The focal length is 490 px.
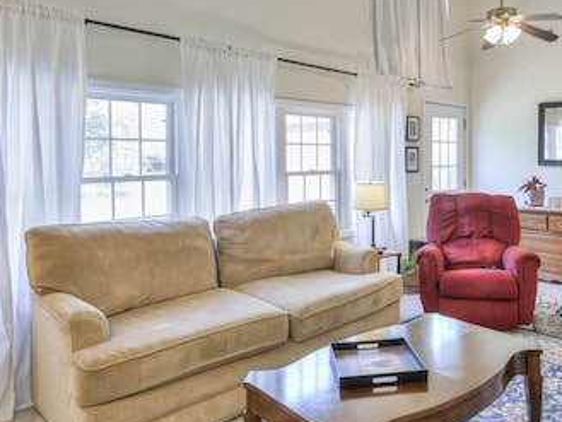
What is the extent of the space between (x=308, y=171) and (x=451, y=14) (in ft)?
9.82

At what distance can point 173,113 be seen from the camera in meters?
3.73

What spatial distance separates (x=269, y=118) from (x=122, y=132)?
1.09 metres

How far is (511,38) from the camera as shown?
11.9 feet

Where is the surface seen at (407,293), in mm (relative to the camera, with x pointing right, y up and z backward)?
(1274, -807, -4782)

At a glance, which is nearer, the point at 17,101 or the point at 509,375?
the point at 509,375

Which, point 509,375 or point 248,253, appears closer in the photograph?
point 509,375

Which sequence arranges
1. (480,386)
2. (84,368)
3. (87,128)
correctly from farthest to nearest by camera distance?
(87,128) → (84,368) → (480,386)

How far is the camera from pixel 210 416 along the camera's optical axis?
2.64m

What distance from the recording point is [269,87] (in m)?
3.98

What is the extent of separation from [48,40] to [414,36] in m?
3.67

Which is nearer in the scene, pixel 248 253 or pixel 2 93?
pixel 2 93

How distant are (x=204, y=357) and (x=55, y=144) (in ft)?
5.09

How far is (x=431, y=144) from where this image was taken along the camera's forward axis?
220 inches

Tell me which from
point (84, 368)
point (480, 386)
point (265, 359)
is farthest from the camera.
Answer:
point (265, 359)

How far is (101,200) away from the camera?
3.52 metres

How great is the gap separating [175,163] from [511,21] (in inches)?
112

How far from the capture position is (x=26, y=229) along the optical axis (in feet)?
10.1

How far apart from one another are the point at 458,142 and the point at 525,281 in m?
2.89

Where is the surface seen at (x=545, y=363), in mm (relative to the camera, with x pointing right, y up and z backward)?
(1726, -992, -3012)

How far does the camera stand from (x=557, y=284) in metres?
4.79

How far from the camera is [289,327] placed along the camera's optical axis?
2.87 metres

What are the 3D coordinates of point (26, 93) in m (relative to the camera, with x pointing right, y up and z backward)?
(-1.40, 0.68, -3.00)
